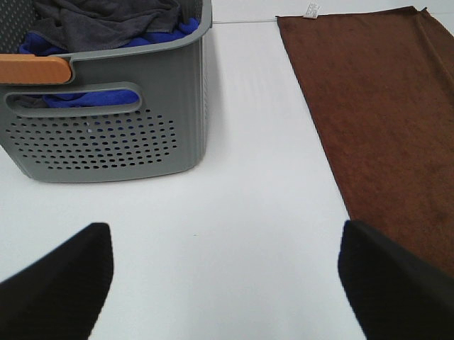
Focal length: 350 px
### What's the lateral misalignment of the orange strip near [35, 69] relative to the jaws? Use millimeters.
149 mm to the left

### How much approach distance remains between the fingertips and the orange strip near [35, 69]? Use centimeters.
18.8 cm

